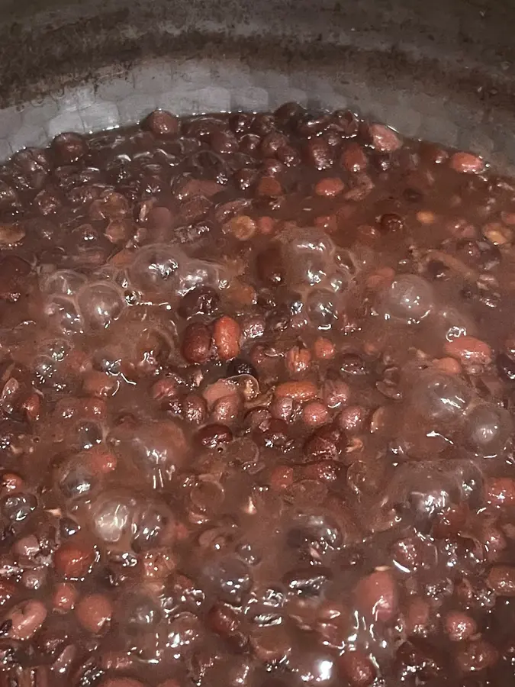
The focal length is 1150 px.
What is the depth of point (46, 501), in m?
0.256
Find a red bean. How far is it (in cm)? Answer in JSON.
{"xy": [377, 595], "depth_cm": 24.3}
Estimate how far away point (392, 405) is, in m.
0.270
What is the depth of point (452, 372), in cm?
27.4
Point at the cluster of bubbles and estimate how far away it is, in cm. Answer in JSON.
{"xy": [116, 285], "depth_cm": 28.5}
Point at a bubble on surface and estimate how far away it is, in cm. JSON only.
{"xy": [151, 449], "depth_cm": 26.0}
